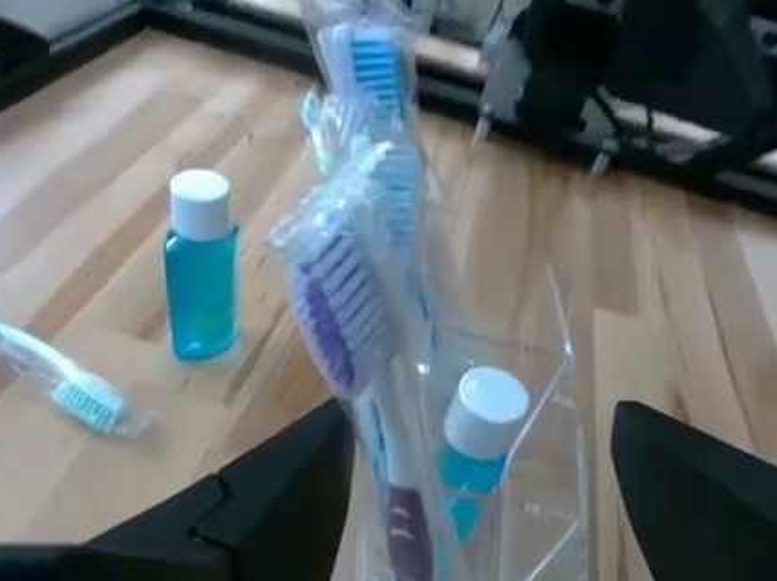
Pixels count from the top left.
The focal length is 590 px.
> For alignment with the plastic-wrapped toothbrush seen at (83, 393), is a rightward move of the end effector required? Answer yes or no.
no
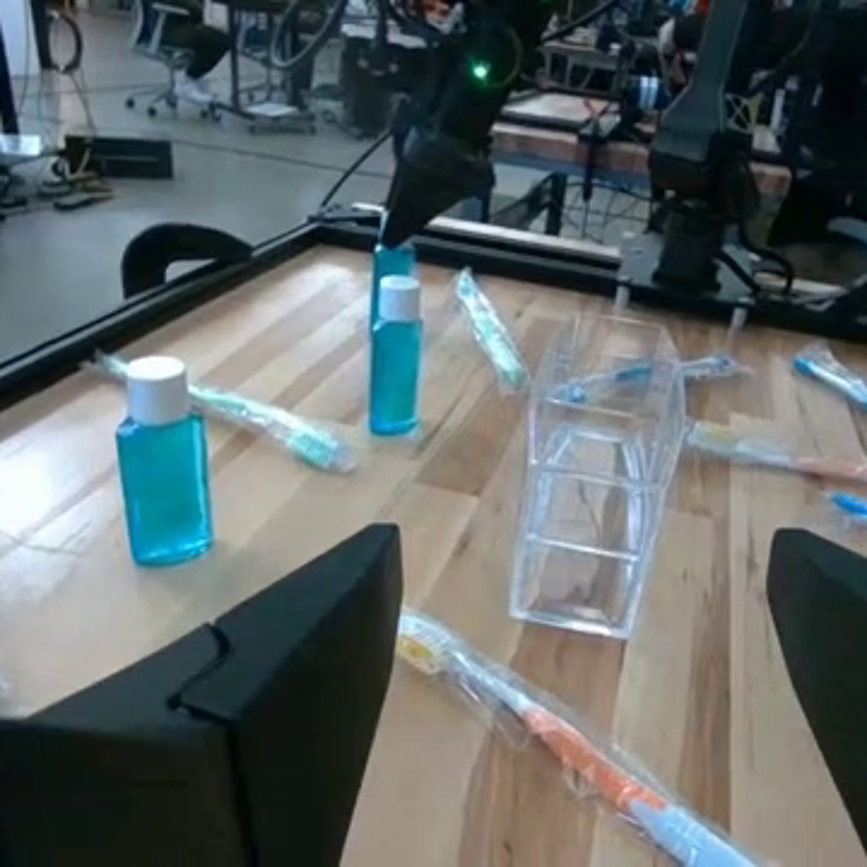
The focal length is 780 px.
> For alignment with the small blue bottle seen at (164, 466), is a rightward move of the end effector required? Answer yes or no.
no
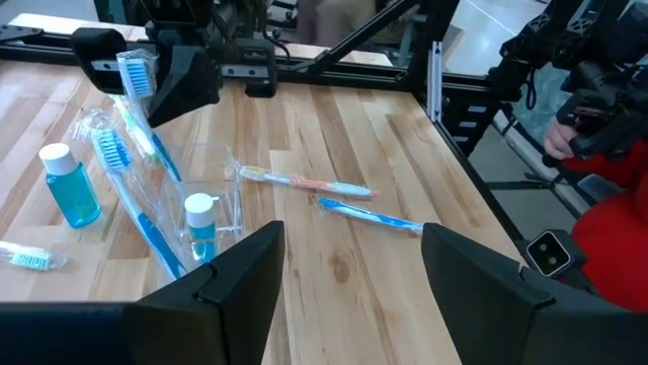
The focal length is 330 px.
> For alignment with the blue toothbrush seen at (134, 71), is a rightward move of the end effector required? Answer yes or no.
no
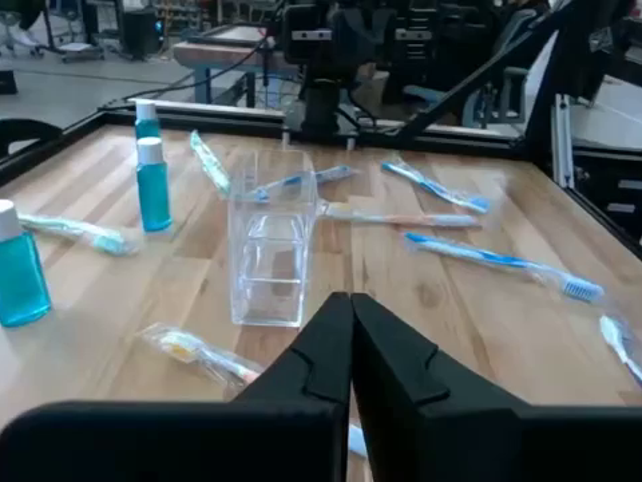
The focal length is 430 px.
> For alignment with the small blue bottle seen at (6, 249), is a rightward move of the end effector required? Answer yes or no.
no
